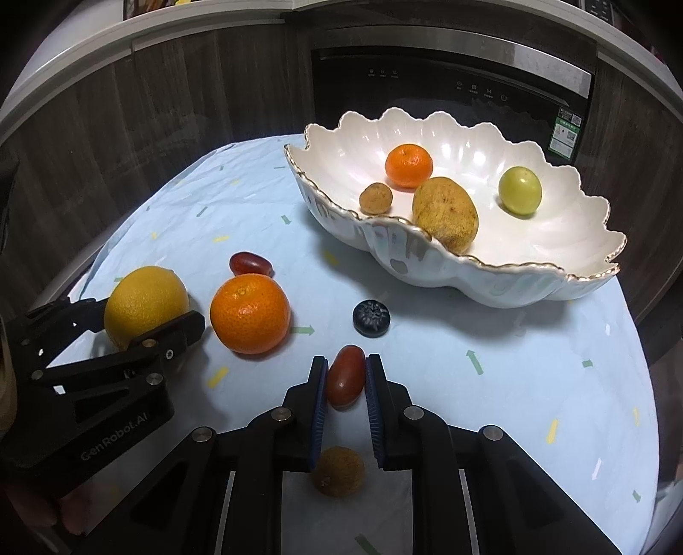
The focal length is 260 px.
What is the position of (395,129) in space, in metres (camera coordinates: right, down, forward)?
(0.058, -0.191, 0.259)

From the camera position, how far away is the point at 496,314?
151mm

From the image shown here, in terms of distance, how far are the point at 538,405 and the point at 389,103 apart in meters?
0.562

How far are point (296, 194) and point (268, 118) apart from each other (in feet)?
1.450

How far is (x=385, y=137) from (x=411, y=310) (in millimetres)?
212

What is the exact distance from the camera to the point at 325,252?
19.2cm

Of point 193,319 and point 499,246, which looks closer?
point 193,319

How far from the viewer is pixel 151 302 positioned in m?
0.112

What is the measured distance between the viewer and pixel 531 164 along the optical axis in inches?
8.56

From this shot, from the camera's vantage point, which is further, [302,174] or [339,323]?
[339,323]

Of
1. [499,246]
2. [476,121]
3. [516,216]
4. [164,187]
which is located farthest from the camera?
[476,121]

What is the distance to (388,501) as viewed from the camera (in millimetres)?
89

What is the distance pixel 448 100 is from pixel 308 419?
524 millimetres

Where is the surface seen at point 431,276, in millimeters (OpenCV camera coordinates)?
(41, -8, 119)

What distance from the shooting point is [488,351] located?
0.446 feet

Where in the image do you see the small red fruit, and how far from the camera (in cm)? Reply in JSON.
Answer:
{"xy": [345, 375], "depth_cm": 11.5}

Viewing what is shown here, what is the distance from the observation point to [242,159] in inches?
12.61

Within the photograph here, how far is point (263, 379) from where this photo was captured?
0.429ft
